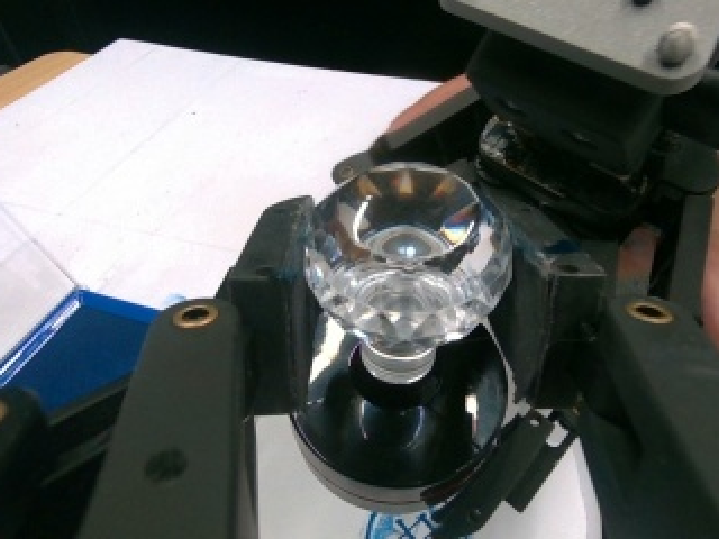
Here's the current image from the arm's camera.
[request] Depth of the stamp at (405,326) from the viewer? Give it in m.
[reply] 0.077 m.
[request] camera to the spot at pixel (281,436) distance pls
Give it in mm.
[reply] 221 mm.
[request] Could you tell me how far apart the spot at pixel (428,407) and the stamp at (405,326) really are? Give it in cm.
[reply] 3.1 cm.
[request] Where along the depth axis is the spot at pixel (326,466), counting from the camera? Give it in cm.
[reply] 9.7 cm.
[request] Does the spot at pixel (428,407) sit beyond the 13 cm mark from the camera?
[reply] No.
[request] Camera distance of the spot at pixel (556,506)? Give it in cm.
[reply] 19.8 cm.
